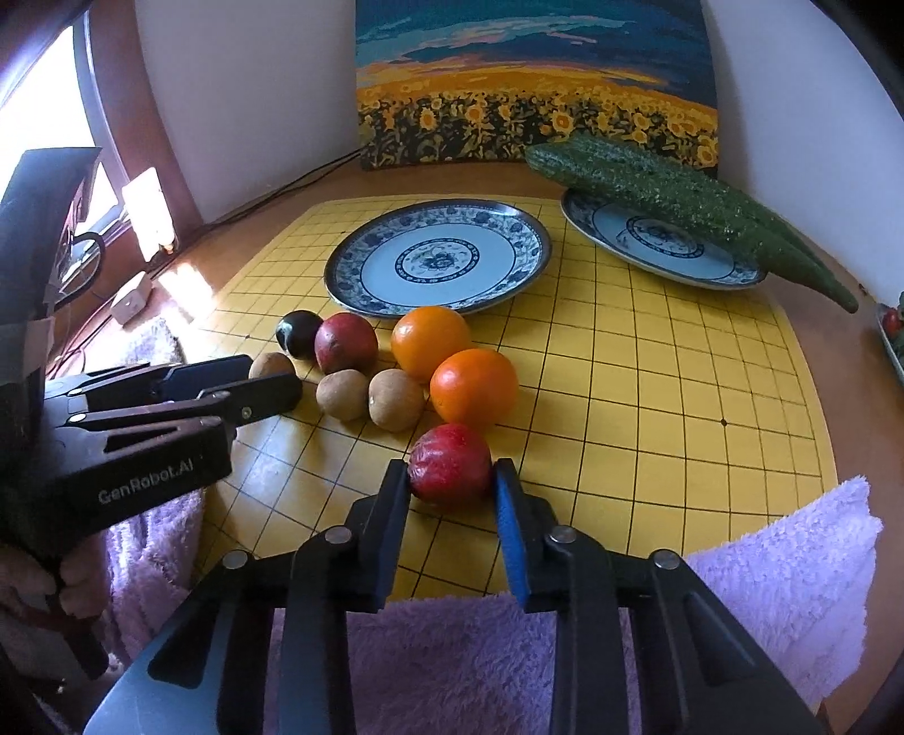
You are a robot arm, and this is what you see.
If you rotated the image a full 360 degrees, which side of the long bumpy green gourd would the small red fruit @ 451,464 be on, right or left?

left

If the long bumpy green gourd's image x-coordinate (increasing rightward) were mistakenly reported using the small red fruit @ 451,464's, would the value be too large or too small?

too small

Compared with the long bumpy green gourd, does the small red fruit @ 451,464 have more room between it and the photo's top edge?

yes

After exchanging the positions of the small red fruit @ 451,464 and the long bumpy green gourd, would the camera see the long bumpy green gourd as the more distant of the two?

no

